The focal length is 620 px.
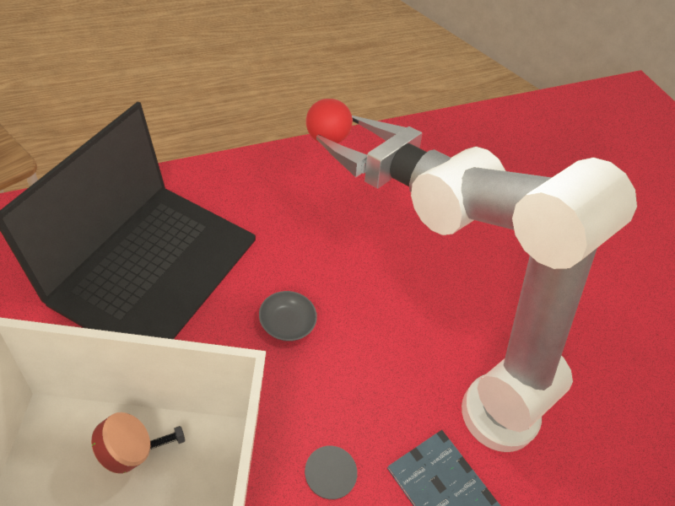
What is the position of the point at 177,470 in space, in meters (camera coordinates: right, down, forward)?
(-0.251, 0.342, 0.981)

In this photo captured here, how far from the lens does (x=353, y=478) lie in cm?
101.4

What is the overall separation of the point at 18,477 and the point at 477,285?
0.90 m

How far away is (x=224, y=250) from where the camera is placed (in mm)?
1243

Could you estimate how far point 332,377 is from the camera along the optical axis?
1123mm

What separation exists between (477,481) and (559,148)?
3.084 ft

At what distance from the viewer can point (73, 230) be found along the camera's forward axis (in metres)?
1.12

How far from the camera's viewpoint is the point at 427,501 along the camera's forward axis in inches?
39.55

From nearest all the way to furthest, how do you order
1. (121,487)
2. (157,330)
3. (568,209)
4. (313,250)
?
1. (568,209)
2. (121,487)
3. (157,330)
4. (313,250)

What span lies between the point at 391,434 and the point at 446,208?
40.6 cm

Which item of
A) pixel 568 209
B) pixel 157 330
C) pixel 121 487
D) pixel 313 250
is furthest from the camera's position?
pixel 313 250

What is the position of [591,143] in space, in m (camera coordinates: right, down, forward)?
(0.674, -0.289, 1.653)

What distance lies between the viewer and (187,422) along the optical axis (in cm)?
103.0

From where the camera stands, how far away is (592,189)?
2.467 feet

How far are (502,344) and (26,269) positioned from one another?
2.876 feet

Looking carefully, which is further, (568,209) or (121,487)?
(121,487)

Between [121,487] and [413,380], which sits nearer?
[121,487]

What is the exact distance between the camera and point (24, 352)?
2.984 feet

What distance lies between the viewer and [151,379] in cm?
95.5

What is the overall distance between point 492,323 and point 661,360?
35.2 cm

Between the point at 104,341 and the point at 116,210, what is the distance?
406mm

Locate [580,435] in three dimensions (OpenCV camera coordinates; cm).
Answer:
(43.8, 33.0, 112.8)
